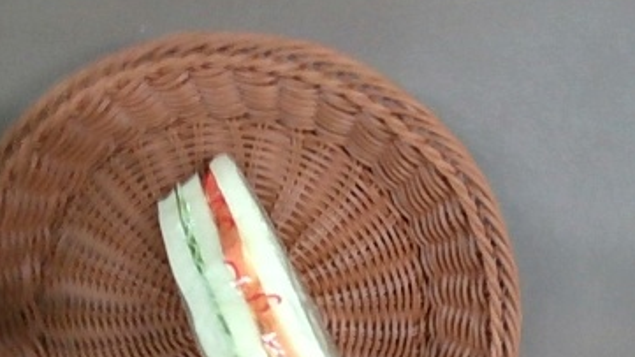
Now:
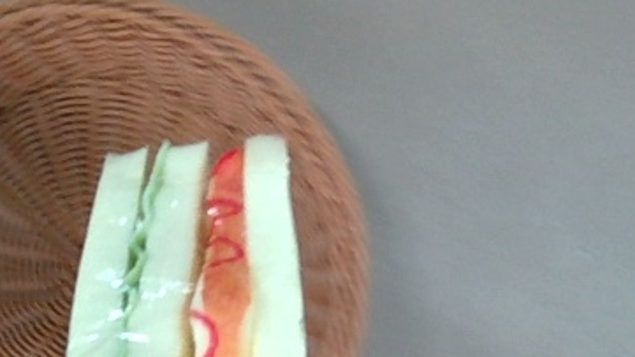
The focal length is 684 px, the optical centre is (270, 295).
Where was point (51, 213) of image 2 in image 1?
[150, 276]
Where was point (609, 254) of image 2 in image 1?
out of view
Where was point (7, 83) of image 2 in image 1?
[73, 170]
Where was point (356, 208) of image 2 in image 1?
[474, 170]
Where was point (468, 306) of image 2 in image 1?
[595, 222]
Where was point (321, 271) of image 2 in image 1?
[451, 243]
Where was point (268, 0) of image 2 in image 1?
out of view
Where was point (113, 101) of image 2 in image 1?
[180, 148]
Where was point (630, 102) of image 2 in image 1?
out of view
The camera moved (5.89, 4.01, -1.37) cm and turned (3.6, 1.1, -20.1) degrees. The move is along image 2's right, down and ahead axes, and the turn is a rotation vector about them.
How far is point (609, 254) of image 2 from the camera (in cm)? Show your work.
Match in image 1: out of view, so can't triangulate
Depth by eye ≈ 38.9 cm
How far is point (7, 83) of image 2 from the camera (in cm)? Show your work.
Match in image 1: (73, 170)
Lens distortion: small
Corrected for the turn = (73, 170) rotated by (-3.6, -1.1, 20.1) degrees = (109, 151)
Shift in x = 109 - 7 = 102 px
Pixels from centre = 109 - 270 = -161 px
Depth = (focal length * move right - pixels from centre * move ahead) / shift = (684 * 5.89 - (-161) * (-1.37)) / 102 = (4028.76 - 220.57) / 102 = 3808.19 / 102 = 37.3 cm
